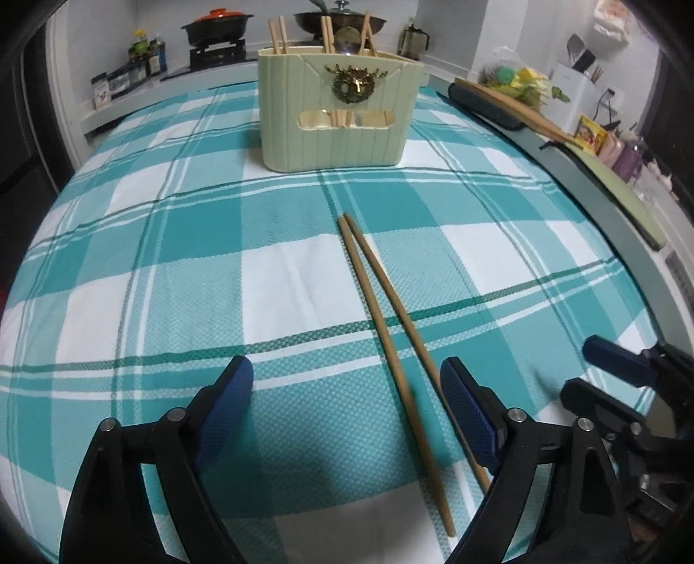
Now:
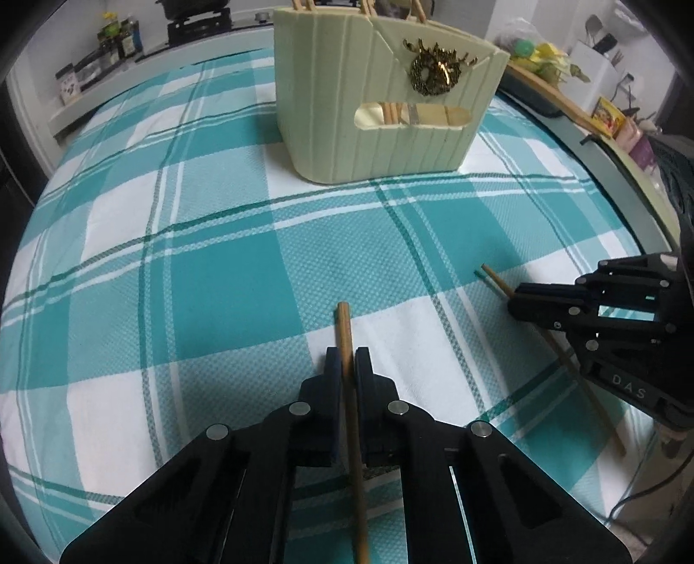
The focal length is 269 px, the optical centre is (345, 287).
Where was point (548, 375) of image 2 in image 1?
[456, 308]
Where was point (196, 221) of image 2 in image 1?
[192, 191]
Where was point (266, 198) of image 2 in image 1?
[240, 179]
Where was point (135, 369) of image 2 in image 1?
[127, 272]
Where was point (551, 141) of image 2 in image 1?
[514, 151]
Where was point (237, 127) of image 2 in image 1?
[233, 137]
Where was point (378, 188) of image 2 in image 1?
[320, 174]
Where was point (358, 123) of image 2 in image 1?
[301, 126]
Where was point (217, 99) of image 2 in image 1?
[222, 118]
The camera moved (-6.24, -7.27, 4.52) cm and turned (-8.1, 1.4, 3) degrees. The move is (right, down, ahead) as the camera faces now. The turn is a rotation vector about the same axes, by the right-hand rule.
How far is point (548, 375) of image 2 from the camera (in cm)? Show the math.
Same point in image 1: (456, 308)
Lens distortion: too large to triangulate
Depth ≈ 13.3 cm
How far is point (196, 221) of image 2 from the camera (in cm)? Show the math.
Same point in image 1: (192, 191)
Lens distortion: too large to triangulate
Depth ≈ 16.2 cm
